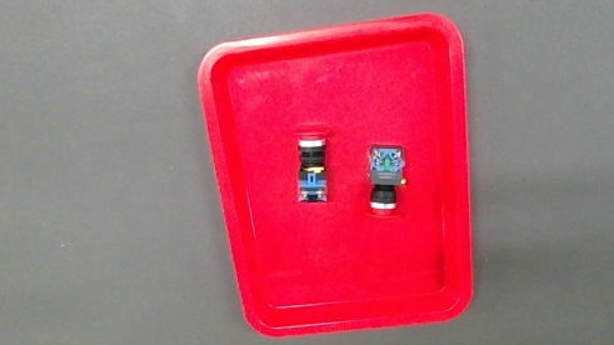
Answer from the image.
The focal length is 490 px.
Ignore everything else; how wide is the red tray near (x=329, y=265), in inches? 10.4 inches
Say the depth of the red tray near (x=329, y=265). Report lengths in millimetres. 578 millimetres
